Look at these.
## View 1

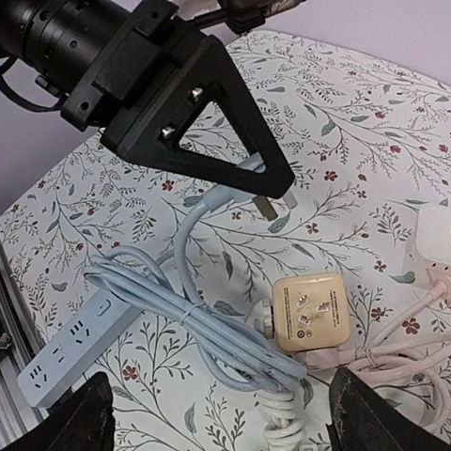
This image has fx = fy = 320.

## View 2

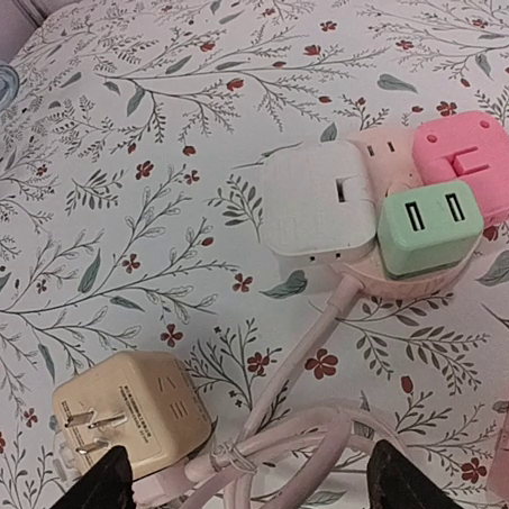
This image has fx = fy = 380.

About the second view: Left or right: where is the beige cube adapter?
left

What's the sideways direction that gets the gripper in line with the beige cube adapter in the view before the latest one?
right

